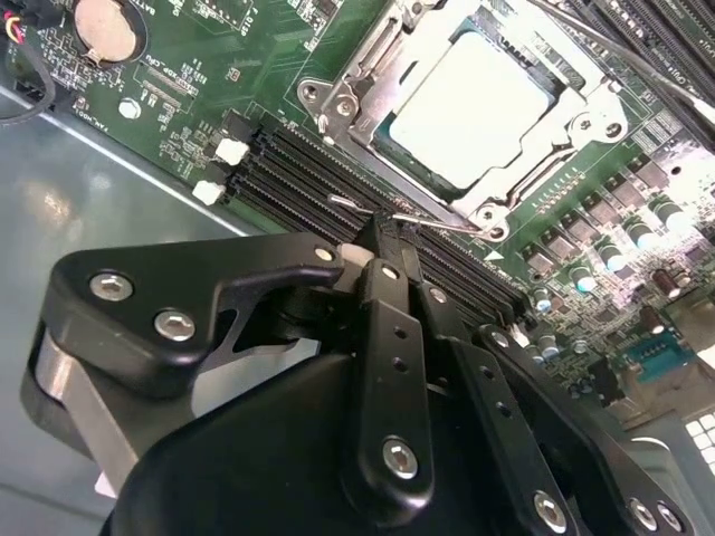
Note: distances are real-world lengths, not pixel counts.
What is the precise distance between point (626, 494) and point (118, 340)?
9.0cm

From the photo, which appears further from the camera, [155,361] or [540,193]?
[540,193]

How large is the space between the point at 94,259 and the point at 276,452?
44mm

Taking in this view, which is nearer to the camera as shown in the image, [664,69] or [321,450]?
[321,450]

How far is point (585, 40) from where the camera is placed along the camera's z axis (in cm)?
14.0

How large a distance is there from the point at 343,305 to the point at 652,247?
0.148 metres

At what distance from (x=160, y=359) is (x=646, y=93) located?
6.66 inches

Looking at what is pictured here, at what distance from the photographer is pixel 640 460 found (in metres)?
0.188

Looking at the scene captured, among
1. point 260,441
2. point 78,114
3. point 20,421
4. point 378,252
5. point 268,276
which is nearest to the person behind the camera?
point 260,441

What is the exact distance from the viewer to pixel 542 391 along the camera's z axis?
0.102m

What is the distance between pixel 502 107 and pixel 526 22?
0.026 meters

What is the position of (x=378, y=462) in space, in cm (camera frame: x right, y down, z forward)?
(0.3, 2.7, 6.0)

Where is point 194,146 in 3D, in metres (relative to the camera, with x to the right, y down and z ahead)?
(-0.063, -0.047, 0.174)

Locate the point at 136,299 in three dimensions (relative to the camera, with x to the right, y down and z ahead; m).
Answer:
(-0.035, 0.005, 0.070)

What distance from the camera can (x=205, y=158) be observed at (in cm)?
17.6

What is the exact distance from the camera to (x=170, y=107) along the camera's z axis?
0.165 meters

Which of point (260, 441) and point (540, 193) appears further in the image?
point (540, 193)

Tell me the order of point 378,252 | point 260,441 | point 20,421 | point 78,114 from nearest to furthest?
point 260,441 < point 378,252 < point 78,114 < point 20,421

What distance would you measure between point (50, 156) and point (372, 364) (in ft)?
0.475

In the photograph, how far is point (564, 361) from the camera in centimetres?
23.0

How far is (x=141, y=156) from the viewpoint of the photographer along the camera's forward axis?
179 millimetres

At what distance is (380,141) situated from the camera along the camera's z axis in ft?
0.536

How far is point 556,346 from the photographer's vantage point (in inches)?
8.83
